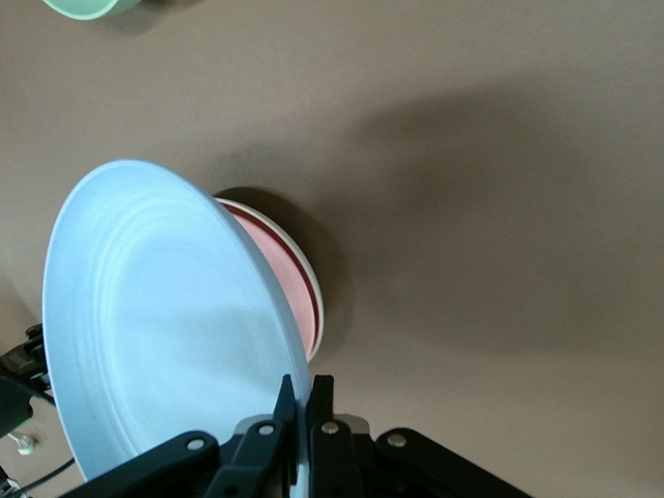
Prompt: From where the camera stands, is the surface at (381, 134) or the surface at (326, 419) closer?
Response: Of the two, the surface at (381, 134) and the surface at (326, 419), the one nearest the camera is the surface at (326, 419).

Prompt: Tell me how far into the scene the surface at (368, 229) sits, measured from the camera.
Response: The estimated depth of the surface at (368, 229) from the camera is 31.9 cm.

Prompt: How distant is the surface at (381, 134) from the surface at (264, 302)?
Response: The surface at (264, 302) and the surface at (381, 134) are 16.5 cm apart.

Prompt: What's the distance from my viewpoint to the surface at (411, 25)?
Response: Measured from the camera, the surface at (411, 25) is 24.8 cm away.

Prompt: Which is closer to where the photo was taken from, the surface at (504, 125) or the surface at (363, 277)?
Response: In the comparison between the surface at (504, 125) and the surface at (363, 277), the closer to the camera is the surface at (504, 125).

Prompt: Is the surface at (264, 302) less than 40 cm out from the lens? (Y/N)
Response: Y

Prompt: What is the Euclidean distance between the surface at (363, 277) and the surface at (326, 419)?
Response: The straight-line distance between the surface at (363, 277) and the surface at (326, 419) is 22.3 cm.

